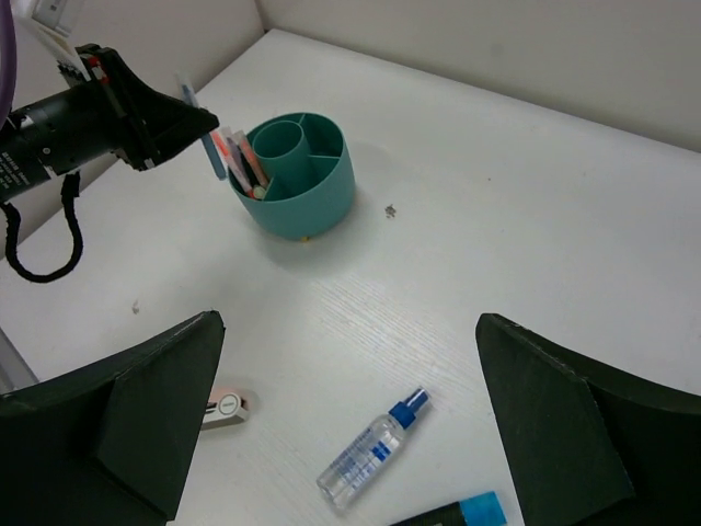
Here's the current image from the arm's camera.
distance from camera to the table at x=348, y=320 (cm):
48.9
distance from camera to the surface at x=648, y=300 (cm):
42.9
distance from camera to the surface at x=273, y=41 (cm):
84.2
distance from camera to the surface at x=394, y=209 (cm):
55.8
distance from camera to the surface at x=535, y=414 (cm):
10.2
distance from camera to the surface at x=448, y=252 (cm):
50.8
